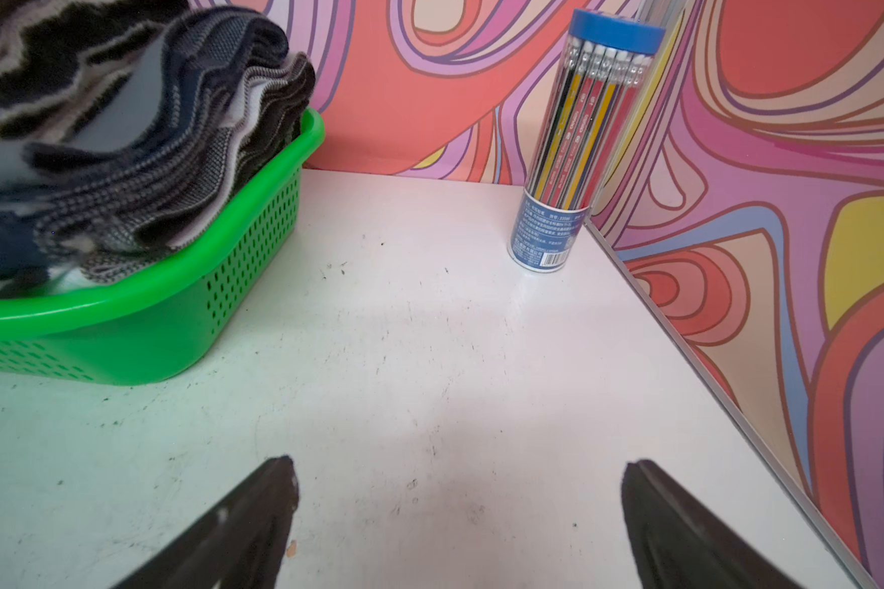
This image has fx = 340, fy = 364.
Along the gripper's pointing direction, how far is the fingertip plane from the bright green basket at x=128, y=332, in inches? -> Roughly 2.8 inches.
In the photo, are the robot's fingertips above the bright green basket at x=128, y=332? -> No.
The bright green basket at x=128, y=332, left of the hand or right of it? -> Left.
